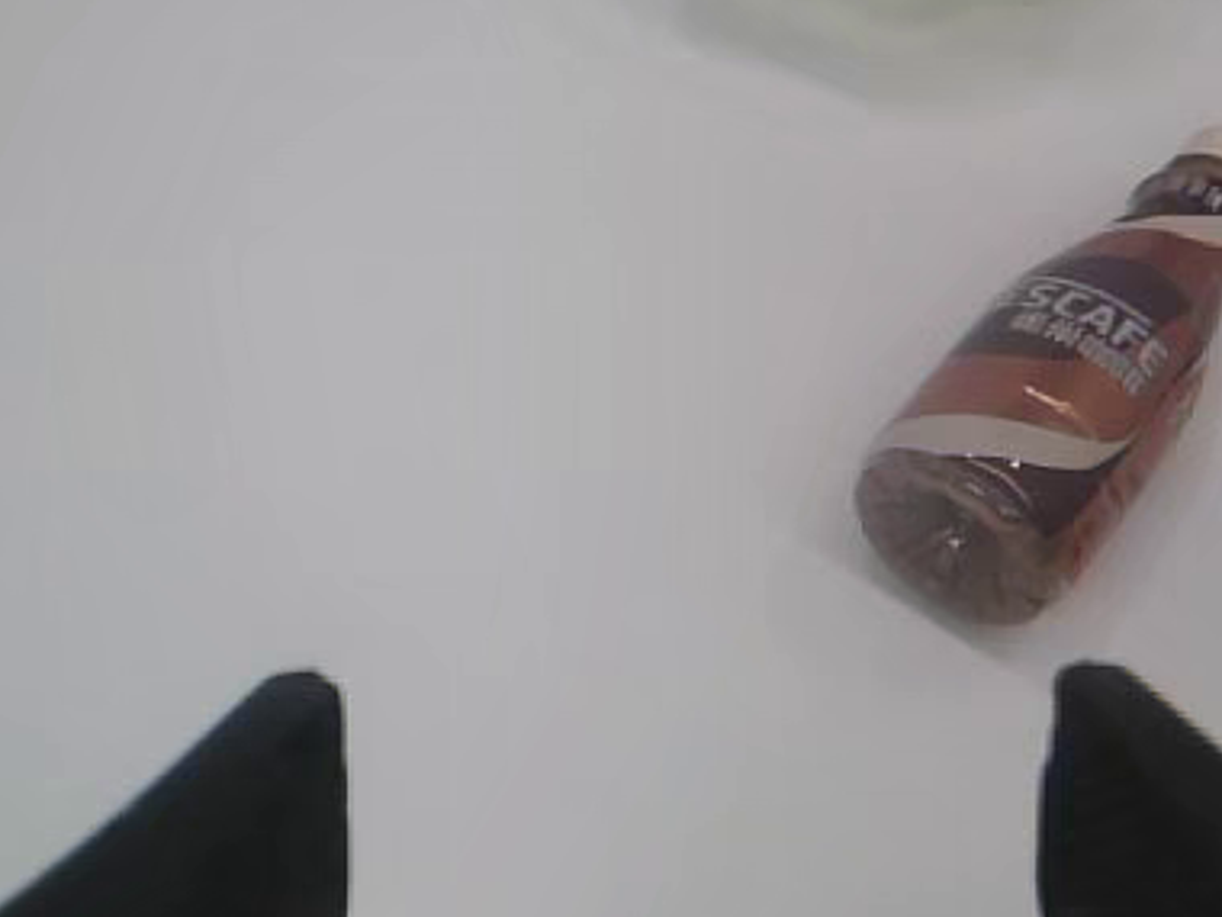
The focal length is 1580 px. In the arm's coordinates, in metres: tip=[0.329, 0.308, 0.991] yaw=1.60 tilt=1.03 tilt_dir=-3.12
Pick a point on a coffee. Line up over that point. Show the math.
Coffee: pixel (1066, 416)
Spot straight below the gripper: below the image
Error right in the image ≈ 0.093 m
Error up in the image ≈ 0.169 m
Image right, in the arm's axes = (cos(yaw), sin(yaw)) = (cos(1.60), sin(1.60)) = (-0.029, 1.000)
Image up, in the arm's axes = (-sin(yaw), cos(yaw)) = (-1.000, -0.029)
Move = error right × image right + error up × image up = 0.093 × (-0.029, 1.000) + 0.169 × (-1.000, -0.029) = (-0.172, 0.088) m
Target = tip + move = (0.329, 0.308) + (-0.172, 0.088) = (0.157, 0.396) m
Length of the move = √((-0.172)² + 0.088²) = 0.193 m
Already lined up (within 0.02 m)? 0.193 ≥ 0.02, so no
